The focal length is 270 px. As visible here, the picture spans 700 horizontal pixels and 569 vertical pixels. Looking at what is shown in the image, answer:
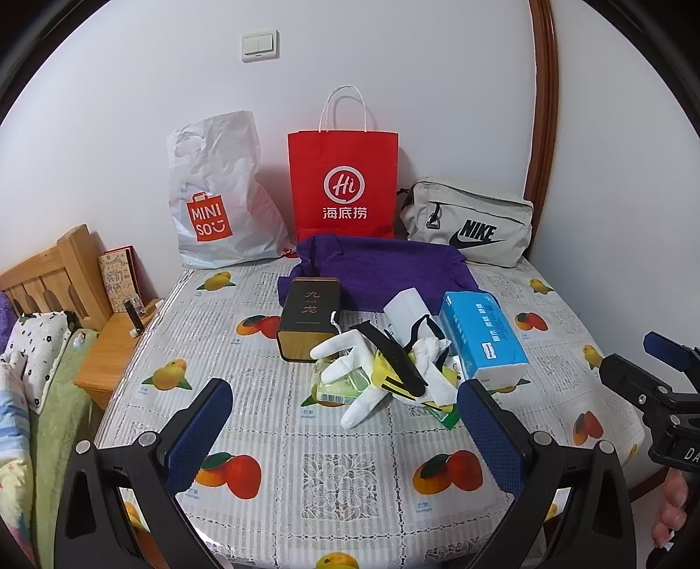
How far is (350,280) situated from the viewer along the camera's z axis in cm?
51.6

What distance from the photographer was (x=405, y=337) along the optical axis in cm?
32.9

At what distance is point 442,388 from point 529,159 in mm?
800

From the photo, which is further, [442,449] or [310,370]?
[310,370]

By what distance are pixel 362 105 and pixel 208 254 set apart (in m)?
0.505

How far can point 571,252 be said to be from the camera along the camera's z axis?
1.859 feet

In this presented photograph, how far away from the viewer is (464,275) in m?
0.500

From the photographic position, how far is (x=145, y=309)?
2.257 ft

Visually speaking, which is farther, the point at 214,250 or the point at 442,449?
the point at 214,250

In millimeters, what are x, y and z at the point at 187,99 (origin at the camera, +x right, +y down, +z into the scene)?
(-395, -514, 436)

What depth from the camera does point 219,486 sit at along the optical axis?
21.9cm

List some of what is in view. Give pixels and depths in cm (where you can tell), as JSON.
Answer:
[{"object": "blue tissue pack", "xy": [482, 335], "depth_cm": 33.0}, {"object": "dark tea box", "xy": [308, 316], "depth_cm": 34.9}, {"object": "purple towel", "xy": [385, 267], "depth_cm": 55.8}, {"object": "white MINISO bag", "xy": [214, 197], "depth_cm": 43.0}, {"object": "wooden bedside stand", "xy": [110, 345]}, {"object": "grey Nike pouch", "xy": [470, 223], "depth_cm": 55.6}]

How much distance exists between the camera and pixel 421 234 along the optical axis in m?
0.601

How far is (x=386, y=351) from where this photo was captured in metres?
0.303

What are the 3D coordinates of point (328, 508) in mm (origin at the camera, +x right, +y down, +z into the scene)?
(-17, 205, 213)

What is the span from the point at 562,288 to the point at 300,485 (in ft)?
2.747

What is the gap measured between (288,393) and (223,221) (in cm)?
34.8

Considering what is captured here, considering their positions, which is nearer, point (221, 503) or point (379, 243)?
point (221, 503)
